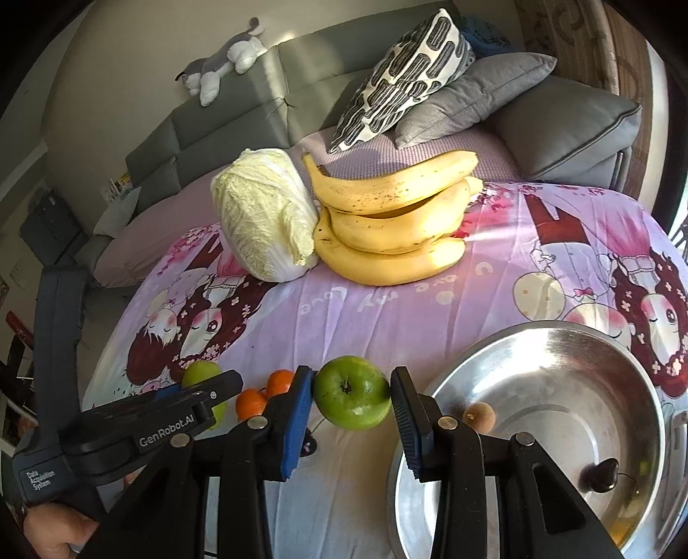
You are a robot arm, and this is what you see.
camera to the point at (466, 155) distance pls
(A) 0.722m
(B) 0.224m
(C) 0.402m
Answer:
B
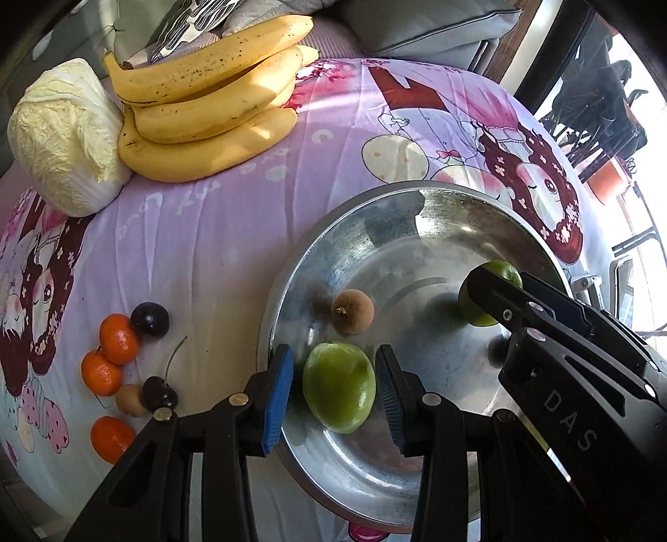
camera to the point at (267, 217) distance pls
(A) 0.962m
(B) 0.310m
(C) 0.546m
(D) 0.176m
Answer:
D
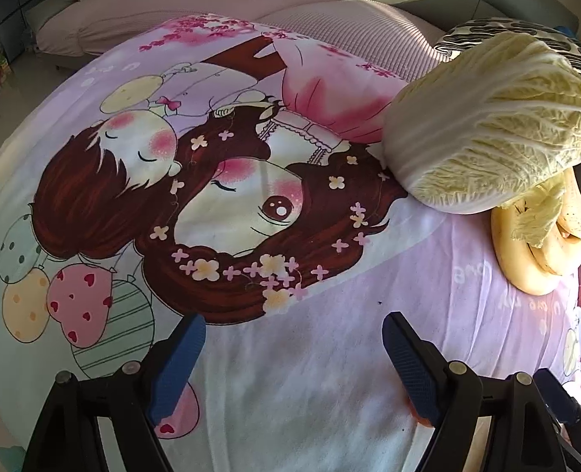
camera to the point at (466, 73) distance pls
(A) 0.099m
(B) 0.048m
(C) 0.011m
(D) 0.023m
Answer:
A
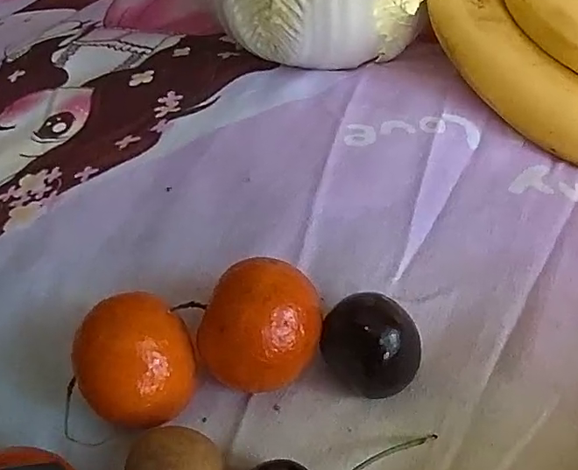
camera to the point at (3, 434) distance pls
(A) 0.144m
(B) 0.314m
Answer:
A
